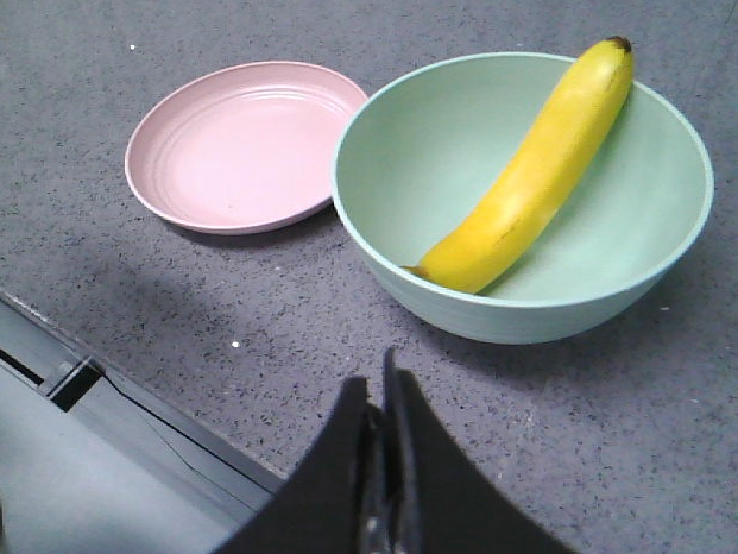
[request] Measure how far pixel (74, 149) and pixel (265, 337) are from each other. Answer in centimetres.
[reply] 27.5
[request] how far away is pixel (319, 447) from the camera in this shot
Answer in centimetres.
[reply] 8.7
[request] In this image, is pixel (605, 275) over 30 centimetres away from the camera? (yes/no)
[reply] yes
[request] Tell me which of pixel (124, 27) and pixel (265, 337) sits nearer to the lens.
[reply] pixel (265, 337)
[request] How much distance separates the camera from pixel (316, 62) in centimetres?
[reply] 55.7
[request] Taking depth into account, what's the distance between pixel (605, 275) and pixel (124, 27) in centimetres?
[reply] 55.8
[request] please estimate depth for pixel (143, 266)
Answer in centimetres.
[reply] 41.8
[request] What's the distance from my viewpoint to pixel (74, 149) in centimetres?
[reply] 50.6
